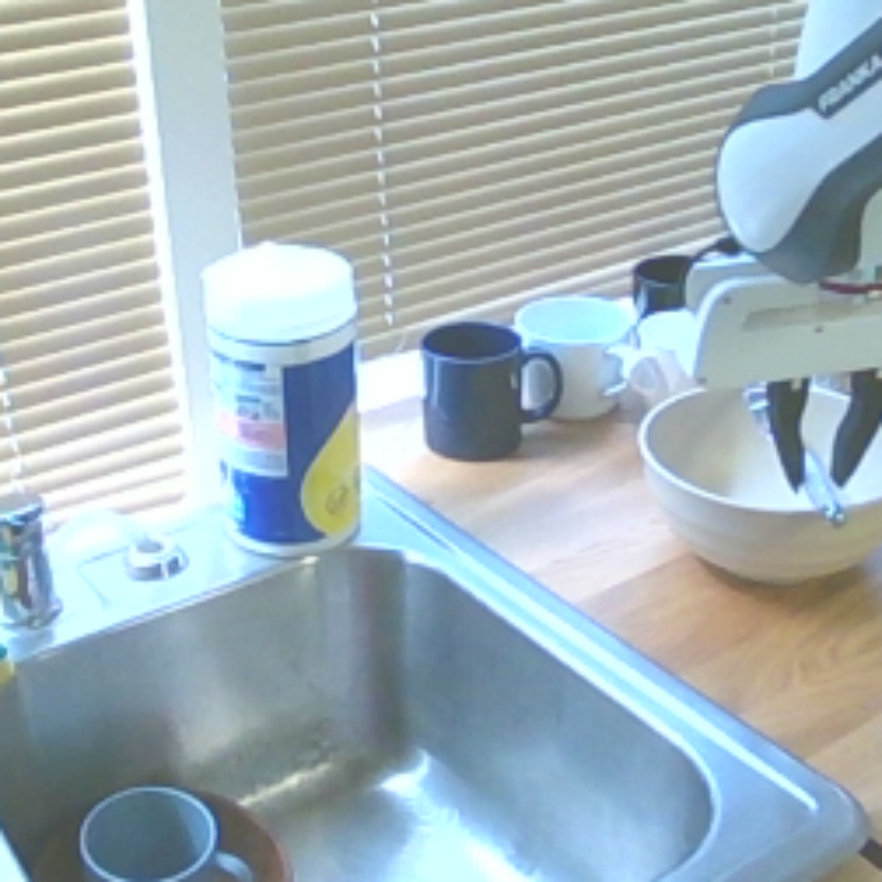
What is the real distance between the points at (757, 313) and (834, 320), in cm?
4.9
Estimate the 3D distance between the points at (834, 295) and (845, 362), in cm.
5.7
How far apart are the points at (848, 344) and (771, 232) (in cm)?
21.4
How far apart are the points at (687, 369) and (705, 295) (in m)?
0.050
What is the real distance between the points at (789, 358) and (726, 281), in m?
0.071
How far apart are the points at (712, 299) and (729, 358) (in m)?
0.045
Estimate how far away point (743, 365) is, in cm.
84.0
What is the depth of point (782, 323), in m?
0.831
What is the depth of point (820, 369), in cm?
84.8
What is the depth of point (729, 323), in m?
0.824
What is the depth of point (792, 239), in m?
0.653
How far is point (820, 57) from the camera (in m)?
0.740
